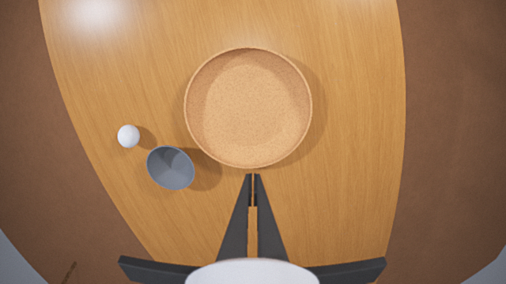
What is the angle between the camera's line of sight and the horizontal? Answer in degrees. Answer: 65
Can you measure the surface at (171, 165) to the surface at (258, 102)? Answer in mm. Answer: 192
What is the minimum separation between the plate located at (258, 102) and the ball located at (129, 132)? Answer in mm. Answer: 94
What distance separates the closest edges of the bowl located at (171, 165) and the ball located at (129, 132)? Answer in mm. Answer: 31
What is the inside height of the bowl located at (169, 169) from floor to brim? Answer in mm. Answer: 33
